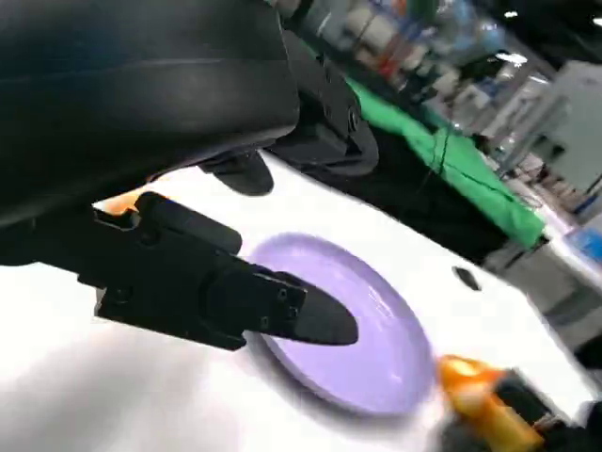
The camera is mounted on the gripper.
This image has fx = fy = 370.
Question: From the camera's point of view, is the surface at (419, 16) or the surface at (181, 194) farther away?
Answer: Out of the surface at (181, 194) and the surface at (419, 16), the one further from the camera is the surface at (419, 16).

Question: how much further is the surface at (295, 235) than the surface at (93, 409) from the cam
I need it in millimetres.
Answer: Relative to the camera, the surface at (295, 235) is deeper than the surface at (93, 409) by 201 mm.

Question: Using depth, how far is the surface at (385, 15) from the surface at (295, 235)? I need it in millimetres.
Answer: The surface at (385, 15) and the surface at (295, 235) sit about 1000 mm from each other.

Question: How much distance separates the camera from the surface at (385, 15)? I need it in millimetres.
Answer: The distance between the lens and the surface at (385, 15) is 1112 mm.

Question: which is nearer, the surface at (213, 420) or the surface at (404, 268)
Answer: Depth-wise, of the surface at (213, 420) and the surface at (404, 268), the nearer is the surface at (213, 420).

